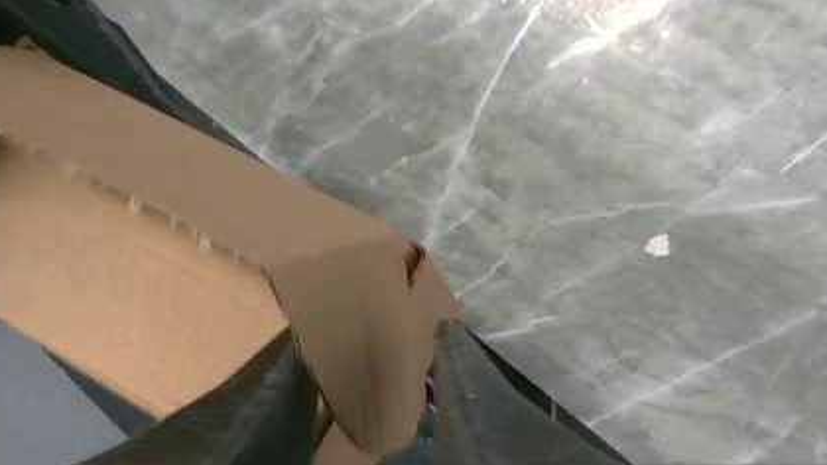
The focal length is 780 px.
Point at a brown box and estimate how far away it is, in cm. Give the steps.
Location: (107, 229)
Endpoints: (42, 344), (157, 113)
Apparent size = √((157 - 42)² + (344 - 113)²) = 258 px
True size ≈ 5.8 cm
Depth = focal length × true size / apparent size = 780 × 5.8 / 258 = 17.5 cm
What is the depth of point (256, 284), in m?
0.167
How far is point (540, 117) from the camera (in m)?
0.306
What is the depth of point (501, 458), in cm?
8.2
